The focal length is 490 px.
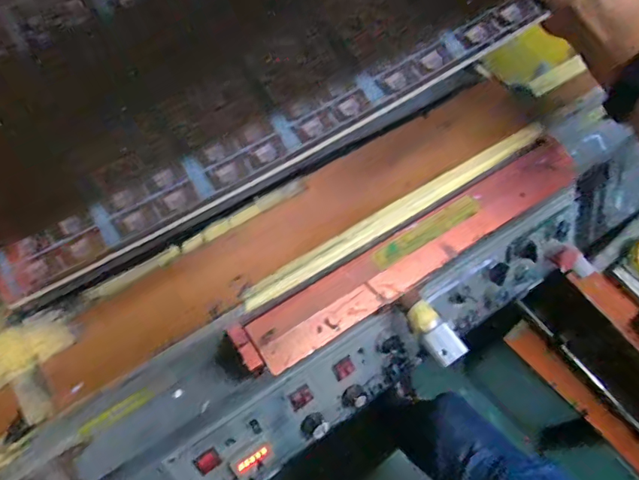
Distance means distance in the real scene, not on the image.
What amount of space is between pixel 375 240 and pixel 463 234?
9.0cm

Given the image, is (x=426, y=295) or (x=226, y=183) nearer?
(x=226, y=183)

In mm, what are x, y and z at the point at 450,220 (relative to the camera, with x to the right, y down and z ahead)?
(128, -19, 477)

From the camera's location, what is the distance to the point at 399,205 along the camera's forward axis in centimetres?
47.0

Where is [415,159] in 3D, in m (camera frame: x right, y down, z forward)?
(0.105, -0.087, 0.533)

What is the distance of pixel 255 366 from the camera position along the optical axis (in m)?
0.41

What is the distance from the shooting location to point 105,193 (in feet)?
1.34

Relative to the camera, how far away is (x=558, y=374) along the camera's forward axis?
1049 mm

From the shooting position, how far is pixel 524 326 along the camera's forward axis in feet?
3.50

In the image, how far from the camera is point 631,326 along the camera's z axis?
81.5cm

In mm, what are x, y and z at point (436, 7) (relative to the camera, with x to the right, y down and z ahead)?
(102, -204, 428)

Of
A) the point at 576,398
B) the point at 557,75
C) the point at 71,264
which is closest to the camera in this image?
the point at 71,264

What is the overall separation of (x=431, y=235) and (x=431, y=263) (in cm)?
2.8

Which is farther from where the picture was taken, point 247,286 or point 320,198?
point 320,198

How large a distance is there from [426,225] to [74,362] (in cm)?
32.7

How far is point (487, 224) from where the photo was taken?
0.49 m

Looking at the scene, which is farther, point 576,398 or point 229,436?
point 576,398

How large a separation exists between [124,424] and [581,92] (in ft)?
1.93

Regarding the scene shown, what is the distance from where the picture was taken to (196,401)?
466 mm

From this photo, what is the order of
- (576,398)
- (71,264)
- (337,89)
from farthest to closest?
(576,398)
(337,89)
(71,264)

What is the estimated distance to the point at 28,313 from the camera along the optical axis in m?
0.40

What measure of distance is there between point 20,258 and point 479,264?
0.50m

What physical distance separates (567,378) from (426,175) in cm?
74.8
